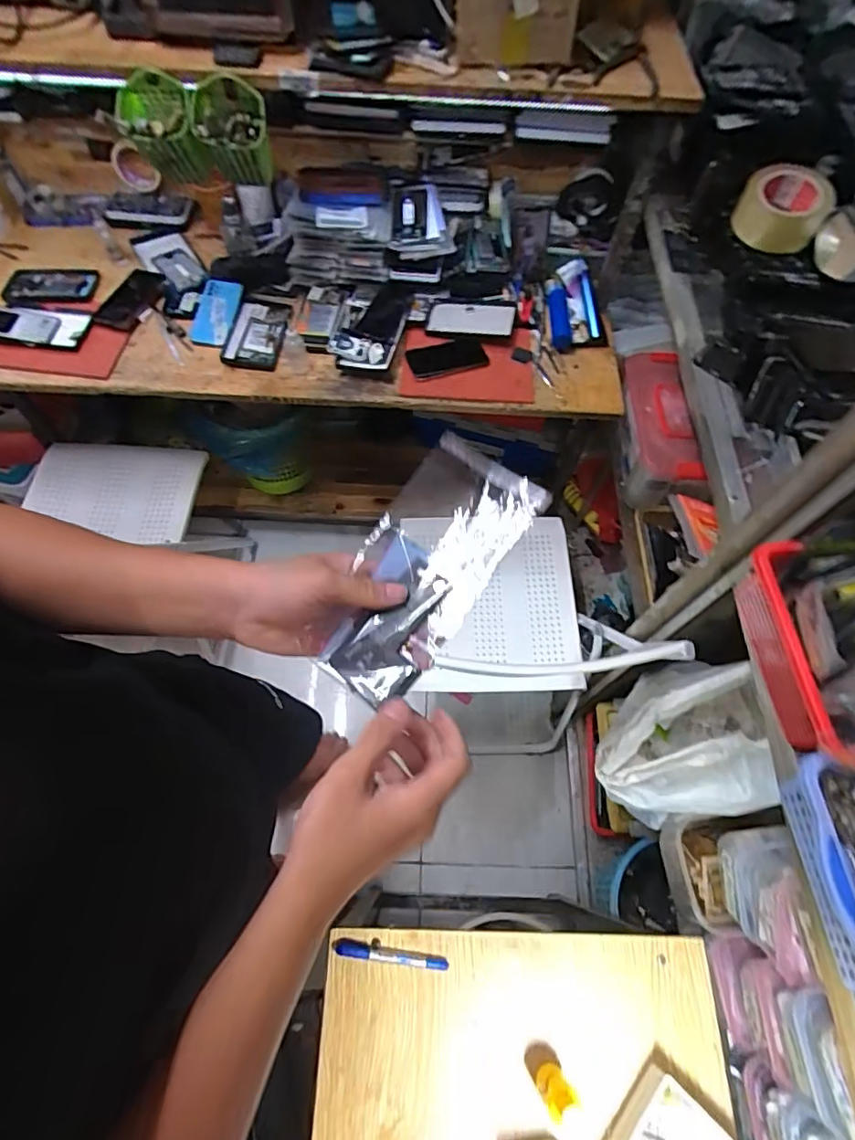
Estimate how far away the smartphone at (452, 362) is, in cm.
112.5
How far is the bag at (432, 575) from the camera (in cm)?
42.4
